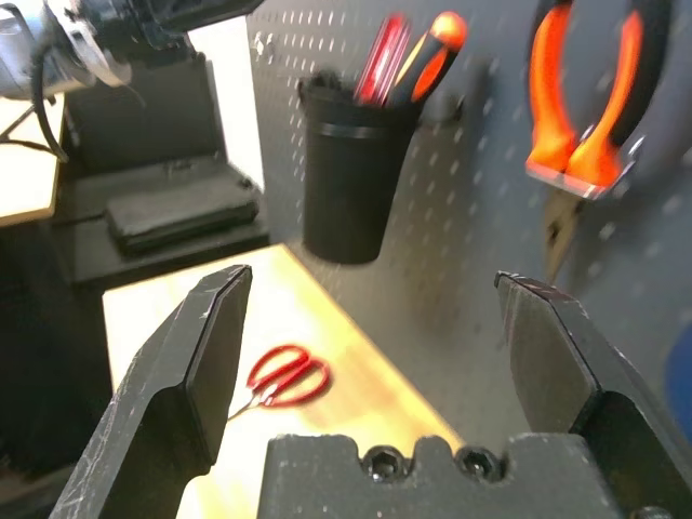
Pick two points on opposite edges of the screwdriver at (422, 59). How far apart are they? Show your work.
True size ≈ 2.5 cm
Endpoints: (411, 52), (444, 73)
Apparent size = sqrt((444 - 411)^2 + (73 - 52)^2) = 39 px
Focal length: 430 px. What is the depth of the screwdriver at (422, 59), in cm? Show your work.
Depth = focal length * true size / apparent size = 430 * 2.5 / 39 = 27.6 cm
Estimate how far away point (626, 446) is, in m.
0.07
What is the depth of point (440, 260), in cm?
37.2
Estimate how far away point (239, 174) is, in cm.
140.2
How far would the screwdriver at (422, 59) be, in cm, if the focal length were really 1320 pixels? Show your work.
Depth = focal length * true size / apparent size = 1320 * 2.5 / 39 = 84.6 cm
